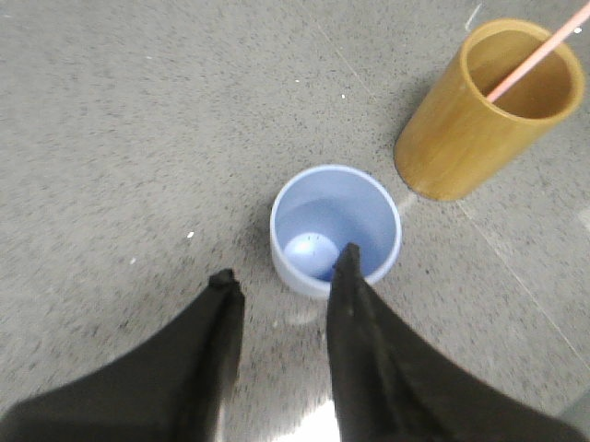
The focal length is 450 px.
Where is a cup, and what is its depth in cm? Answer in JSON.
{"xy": [459, 137], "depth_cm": 31.0}
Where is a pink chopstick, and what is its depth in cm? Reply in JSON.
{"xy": [539, 57], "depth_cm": 29.8}
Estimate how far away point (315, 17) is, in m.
0.451
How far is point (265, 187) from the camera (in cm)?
38.3
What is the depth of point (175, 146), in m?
0.389
